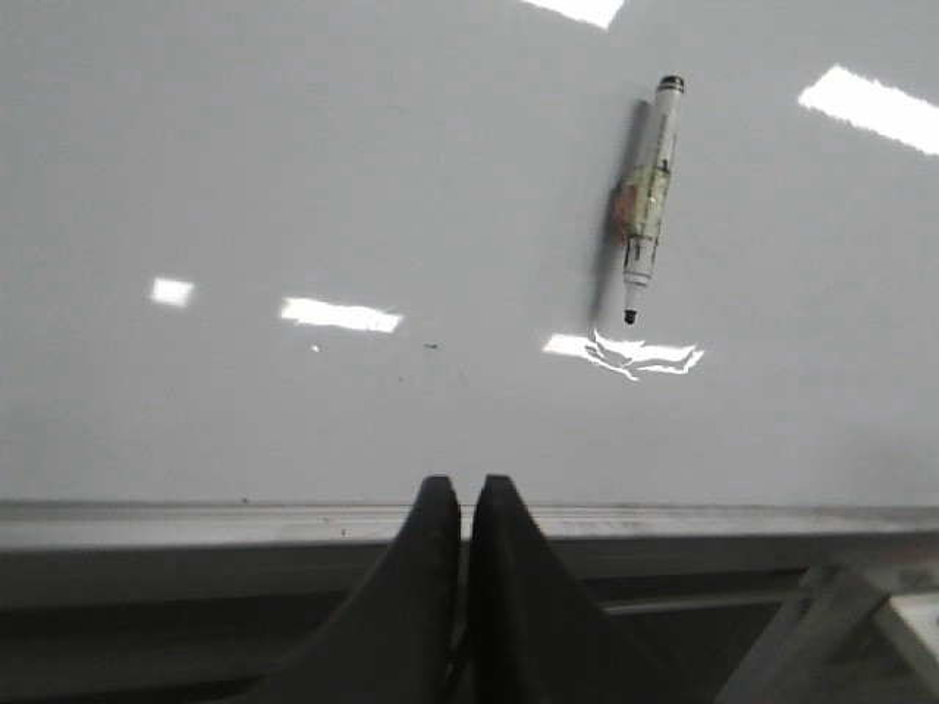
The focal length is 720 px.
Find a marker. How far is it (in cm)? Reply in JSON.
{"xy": [640, 198], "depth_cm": 37.4}
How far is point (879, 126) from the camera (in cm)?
48.1
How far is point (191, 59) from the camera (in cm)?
29.4
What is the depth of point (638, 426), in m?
0.401
